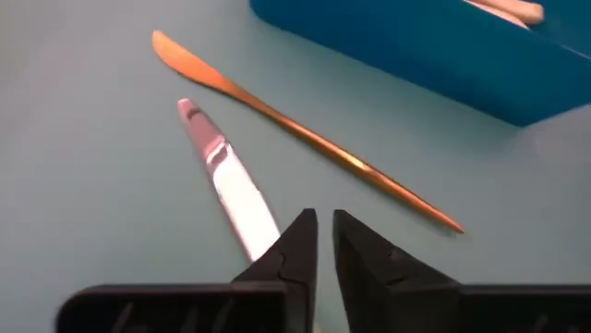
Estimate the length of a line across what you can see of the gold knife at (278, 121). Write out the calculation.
Real span ≈ 19.9 cm
Edge pixels: (152, 41), (433, 220)
Span in the image = sqrt((433 - 152)^2 + (220 - 41)^2) = 333 px
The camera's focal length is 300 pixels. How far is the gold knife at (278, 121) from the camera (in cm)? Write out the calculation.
Depth = focal length * real span / span in the image = 300 * 19.9 / 333 = 17.9 cm
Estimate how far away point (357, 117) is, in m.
0.194
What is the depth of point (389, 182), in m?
0.175
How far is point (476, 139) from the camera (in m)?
0.214
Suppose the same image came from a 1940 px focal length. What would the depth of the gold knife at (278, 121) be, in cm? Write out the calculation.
Depth = focal length * real span / span in the image = 1940 * 19.9 / 333 = 115.9 cm
